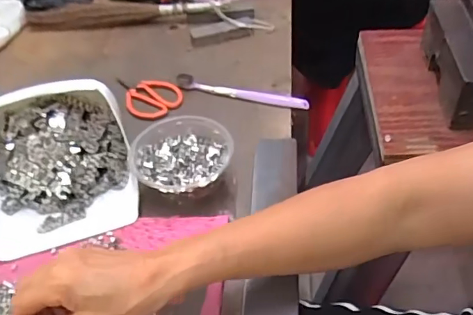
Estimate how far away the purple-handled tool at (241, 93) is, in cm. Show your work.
Edges: (175, 79), (309, 107)
Real size across the view ≈ 18.5 cm
Size in pixels = √((309 − 175)² + (107 − 79)²) = 137 px
Focal length ≈ 470 px
Depth = focal length × real size ÷ size in pixels = 470 × 18.5 ÷ 137 = 63.5 cm
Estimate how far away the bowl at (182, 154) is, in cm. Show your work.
Edges: (131, 154), (232, 154)
Real size across the view ≈ 11.1 cm
Size in pixels = 232 − 131 = 101 px
Depth = focal length × real size ÷ size in pixels = 470 × 11.1 ÷ 101 = 51.7 cm
